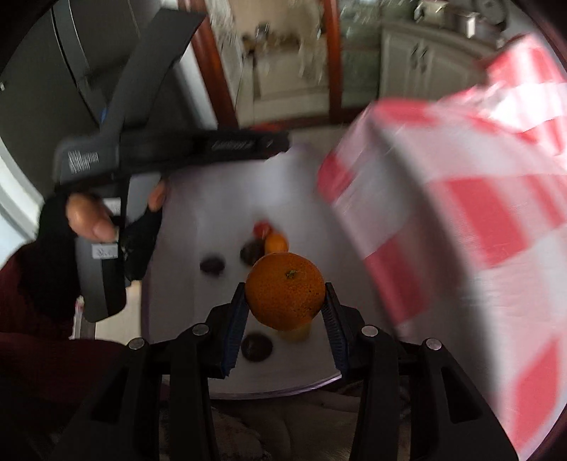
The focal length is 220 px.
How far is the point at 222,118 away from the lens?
1.213 meters

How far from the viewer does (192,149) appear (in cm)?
9.5

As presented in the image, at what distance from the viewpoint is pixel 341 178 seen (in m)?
0.178

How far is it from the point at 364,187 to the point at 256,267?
10.6cm

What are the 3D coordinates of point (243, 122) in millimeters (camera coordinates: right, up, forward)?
(-313, 861, 1491)

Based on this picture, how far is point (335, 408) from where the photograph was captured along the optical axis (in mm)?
161

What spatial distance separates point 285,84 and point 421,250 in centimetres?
238.9

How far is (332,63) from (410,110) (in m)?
1.287

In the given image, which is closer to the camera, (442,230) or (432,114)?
(442,230)

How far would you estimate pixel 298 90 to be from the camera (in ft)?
5.739

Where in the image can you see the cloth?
(461, 213)

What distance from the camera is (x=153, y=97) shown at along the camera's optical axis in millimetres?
78

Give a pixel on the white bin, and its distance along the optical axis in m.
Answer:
(213, 199), 0.381 m

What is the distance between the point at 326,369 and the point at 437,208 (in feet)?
0.771

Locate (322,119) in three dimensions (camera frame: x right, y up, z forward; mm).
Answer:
(266, 809, 1360)

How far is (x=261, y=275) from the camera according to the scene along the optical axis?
0.339 ft

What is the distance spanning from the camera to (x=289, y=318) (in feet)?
0.320

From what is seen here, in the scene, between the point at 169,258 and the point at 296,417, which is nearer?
the point at 296,417

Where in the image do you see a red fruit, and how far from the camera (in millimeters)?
(261, 229), 338 millimeters

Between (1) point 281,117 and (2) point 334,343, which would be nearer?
(2) point 334,343
